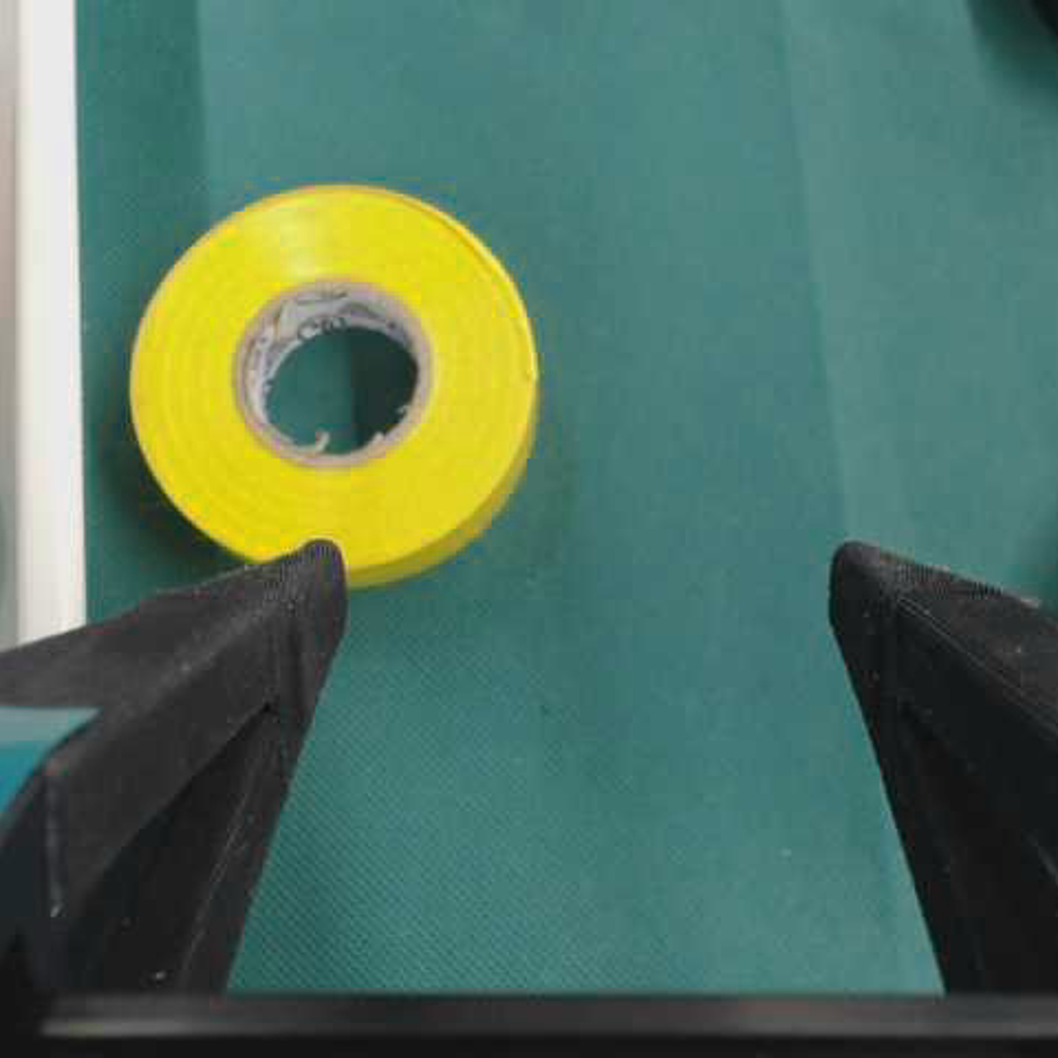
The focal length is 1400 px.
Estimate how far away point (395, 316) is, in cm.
25.8
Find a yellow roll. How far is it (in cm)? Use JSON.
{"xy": [309, 263], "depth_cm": 25.9}
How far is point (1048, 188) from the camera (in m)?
0.281
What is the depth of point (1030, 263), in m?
0.277
